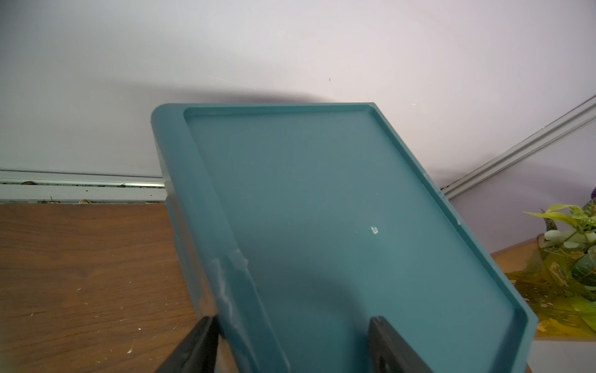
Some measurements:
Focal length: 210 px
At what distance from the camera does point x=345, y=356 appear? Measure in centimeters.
8.7
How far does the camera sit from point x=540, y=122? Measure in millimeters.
442
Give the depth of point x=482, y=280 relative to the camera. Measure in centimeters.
15.0
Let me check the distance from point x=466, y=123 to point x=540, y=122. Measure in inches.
8.2
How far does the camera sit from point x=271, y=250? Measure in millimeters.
97
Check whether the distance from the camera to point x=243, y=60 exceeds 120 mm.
yes
